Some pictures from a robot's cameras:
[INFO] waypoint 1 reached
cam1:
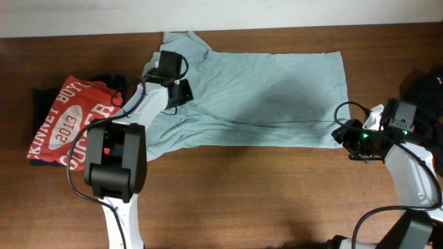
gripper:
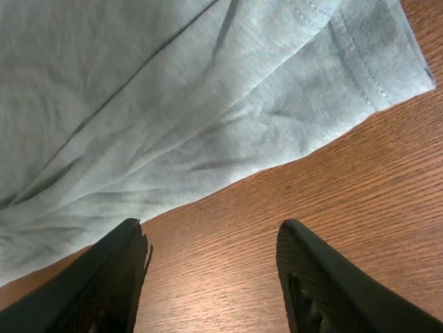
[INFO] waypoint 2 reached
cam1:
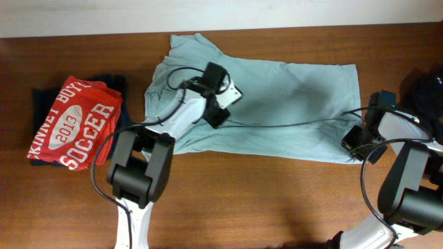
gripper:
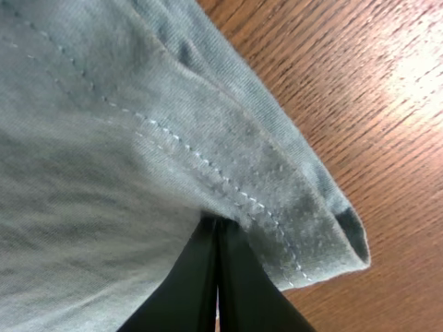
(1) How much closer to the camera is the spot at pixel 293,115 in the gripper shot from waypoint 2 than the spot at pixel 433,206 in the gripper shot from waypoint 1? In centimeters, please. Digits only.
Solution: 6
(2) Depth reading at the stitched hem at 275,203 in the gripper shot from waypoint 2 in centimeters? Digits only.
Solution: 9
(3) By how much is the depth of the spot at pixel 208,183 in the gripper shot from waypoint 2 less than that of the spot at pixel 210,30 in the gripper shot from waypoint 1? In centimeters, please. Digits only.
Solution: 7
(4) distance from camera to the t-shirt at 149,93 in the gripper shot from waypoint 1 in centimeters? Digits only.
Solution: 19
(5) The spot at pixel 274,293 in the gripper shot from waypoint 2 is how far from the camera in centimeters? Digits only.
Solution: 6
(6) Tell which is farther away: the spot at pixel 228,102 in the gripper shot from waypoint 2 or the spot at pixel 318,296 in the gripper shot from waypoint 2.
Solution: spot at pixel 318,296 in the gripper shot from waypoint 2
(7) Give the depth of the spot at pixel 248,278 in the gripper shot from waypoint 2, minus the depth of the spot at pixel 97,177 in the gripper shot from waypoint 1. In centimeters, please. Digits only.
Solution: -16
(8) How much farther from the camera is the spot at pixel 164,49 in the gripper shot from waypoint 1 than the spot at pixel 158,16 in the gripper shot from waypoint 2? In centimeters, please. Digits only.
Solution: 10
